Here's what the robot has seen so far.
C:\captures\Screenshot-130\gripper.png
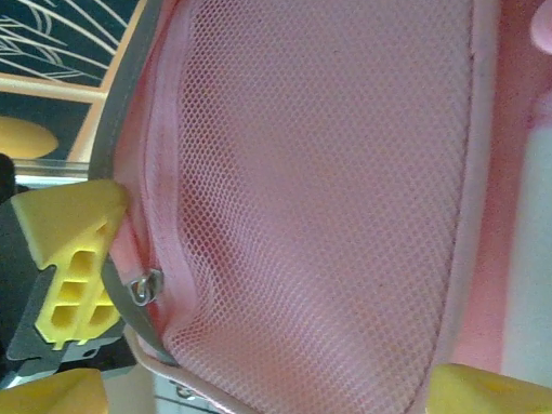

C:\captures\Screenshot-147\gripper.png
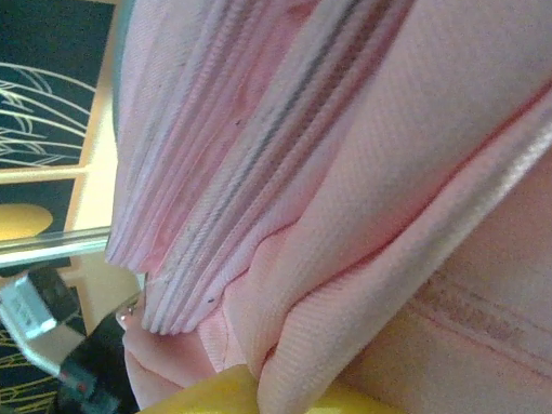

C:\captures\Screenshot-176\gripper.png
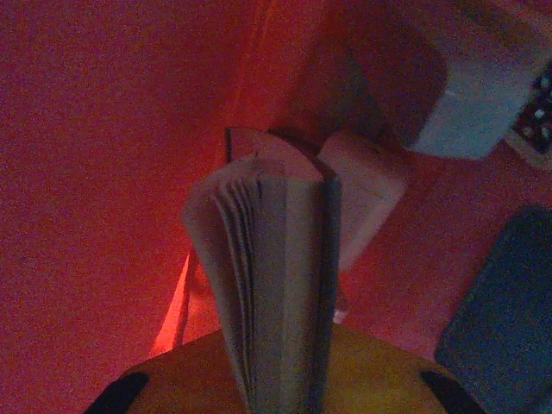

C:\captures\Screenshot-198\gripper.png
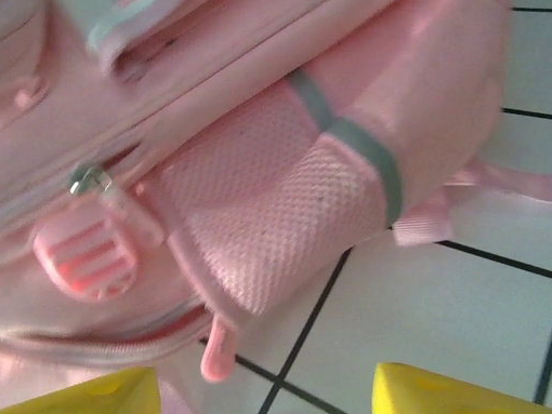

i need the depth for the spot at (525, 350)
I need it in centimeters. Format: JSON {"answer_cm": 18.1}
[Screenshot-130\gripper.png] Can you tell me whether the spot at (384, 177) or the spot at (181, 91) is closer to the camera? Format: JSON {"answer": "spot at (384, 177)"}
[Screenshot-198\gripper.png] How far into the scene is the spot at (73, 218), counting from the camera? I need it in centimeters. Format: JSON {"answer_cm": 16.6}
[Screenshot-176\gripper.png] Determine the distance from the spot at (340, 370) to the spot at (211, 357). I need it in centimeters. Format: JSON {"answer_cm": 2.7}
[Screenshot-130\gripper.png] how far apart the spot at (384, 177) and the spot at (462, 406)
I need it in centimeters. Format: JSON {"answer_cm": 6.4}
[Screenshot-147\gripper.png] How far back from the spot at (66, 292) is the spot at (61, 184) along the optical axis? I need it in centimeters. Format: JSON {"answer_cm": 39.6}
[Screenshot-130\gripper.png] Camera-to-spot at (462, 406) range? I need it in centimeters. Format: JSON {"answer_cm": 7.7}
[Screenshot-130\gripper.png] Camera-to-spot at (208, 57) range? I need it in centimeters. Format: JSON {"answer_cm": 15.2}
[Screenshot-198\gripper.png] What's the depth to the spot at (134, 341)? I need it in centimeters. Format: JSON {"answer_cm": 18.3}
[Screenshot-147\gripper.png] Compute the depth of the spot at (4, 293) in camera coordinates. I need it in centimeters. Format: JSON {"answer_cm": 26.4}
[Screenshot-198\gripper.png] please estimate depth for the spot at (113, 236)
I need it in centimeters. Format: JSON {"answer_cm": 16.8}
